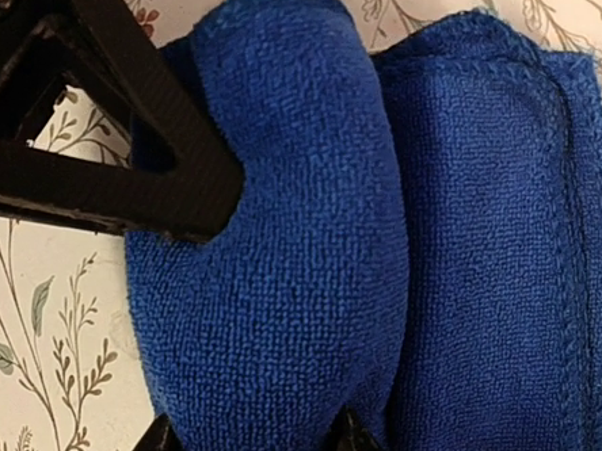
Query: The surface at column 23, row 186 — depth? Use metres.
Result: I'd say 0.069 m.
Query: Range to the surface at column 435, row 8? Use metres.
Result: Around 0.116 m.
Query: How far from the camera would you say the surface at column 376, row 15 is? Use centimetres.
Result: 12.3 cm from the camera.
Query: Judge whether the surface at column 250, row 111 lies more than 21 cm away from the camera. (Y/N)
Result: N
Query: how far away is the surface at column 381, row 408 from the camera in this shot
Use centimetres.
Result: Its depth is about 10.0 cm.
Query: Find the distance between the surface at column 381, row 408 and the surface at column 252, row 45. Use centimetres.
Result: That's roughly 8.4 cm.
